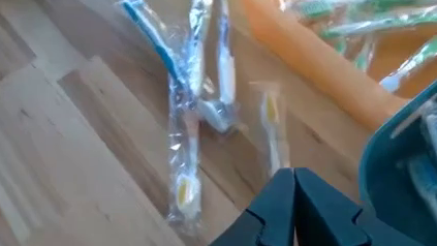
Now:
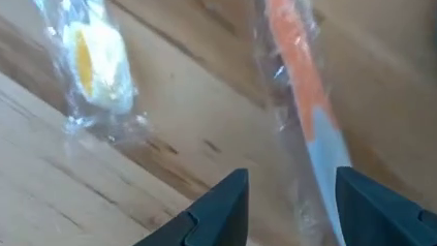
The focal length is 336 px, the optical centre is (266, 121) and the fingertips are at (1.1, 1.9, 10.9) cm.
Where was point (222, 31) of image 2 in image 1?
[246, 188]
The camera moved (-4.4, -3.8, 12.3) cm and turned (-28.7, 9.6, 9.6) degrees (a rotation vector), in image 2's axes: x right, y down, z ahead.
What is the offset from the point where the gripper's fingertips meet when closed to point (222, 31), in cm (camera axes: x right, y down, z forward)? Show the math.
Match in image 1: (246, 188)
Lens distortion: small
With the camera's turn undone = (246, 188) rotated by (28.7, -9.6, -9.6) degrees = (184, 23)
Parallax in x = 184 − 222 = -38 px
Pixels from centre = 184 − 266 = -82 px
Depth = (focal length × move right − pixels from centre × move ahead) / parallax = (336 × (-4.4) − (-82) × 12.3) / (-38) = (-1478.4 − (-1008.6)) / (-38) = -469.8 / (-38) = 12.4 cm
Right of the camera = (x − centre x) × depth / focal length = (222 − 266) × 12.4 / 336 = -1.6 cm
Down from the camera = (y − centre y) × depth / focal length = (31 − 121) × 12.4 / 336 = -3.3 cm
From the fingertips = (right, down, depth) − fingertips = (-1.6, -3.3, 12.4) − (1.1, 1.9, 10.9) = (-2.7, -5.2, 1.5) cm
Would closing now pinch that exact spot? no
